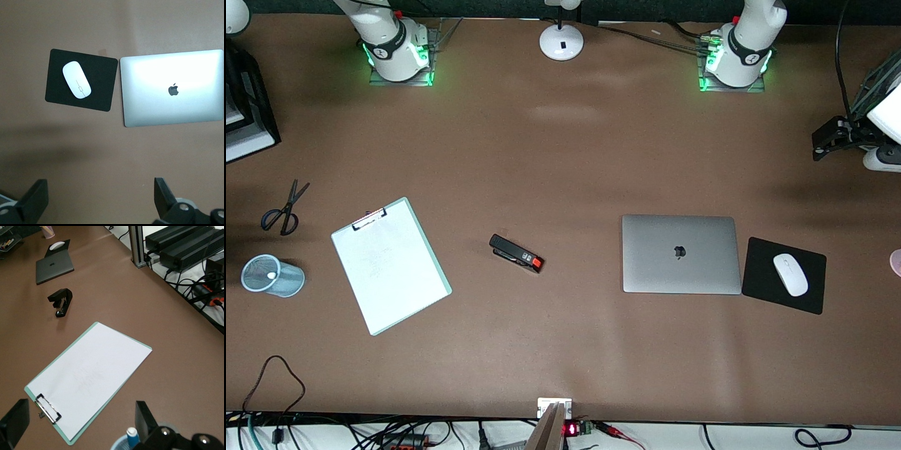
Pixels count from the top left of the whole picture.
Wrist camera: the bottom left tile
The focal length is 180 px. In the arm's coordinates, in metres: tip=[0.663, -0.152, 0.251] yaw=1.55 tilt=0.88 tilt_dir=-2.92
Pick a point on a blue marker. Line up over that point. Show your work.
Blue marker: pixel (132, 436)
Where the gripper would land: (116, 442)
Gap right in the image ≈ 0.026 m
Gap up in the image ≈ 0.002 m
Image right, in the arm's axes = (cos(yaw), sin(yaw)) = (cos(1.55), sin(1.55)) = (0.021, 1.000)
Image up, in the arm's axes = (-sin(yaw), cos(yaw)) = (-1.000, 0.021)
Move = gap right * image right + gap up * image up = 0.026 * (0.021, 1.000) + 0.002 * (-1.000, 0.021) = (-0.001, 0.026) m
Goal = tip + move = (0.663, -0.152) + (-0.001, 0.026) = (0.662, -0.126) m
Distance to move = sqrt((-0.001)^2 + 0.026^2) = 0.026 m
Lined up already (within 0.02 m)? 0.026 >= 0.02, so no
